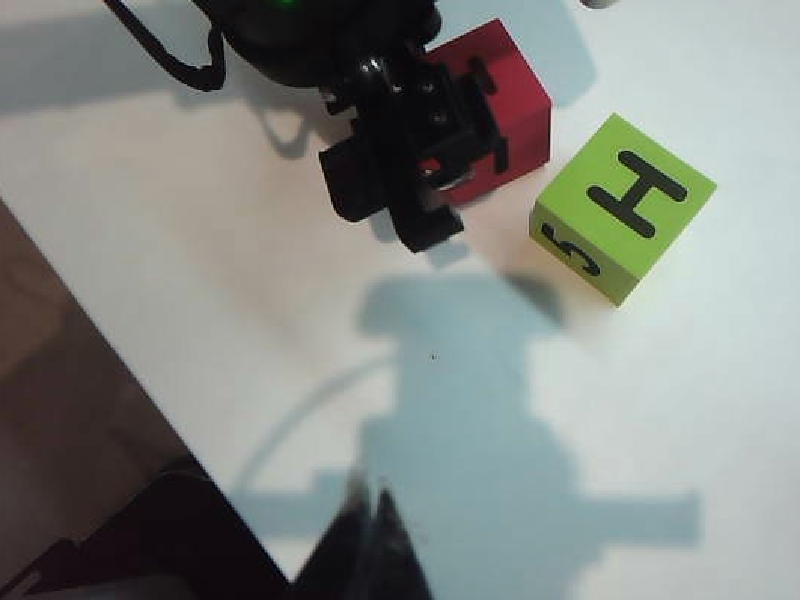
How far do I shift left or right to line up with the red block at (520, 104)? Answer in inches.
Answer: Right 1.5 inches
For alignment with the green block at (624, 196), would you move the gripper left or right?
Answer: Right
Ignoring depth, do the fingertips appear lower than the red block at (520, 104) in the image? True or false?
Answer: True
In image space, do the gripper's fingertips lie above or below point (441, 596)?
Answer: Above
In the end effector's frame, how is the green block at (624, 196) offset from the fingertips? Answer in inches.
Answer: Right 3.1 inches, down 1.8 inches and forward 7.1 inches
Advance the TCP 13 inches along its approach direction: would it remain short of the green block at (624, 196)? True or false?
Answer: False
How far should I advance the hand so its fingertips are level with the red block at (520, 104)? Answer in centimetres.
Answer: Around 21.0 centimetres
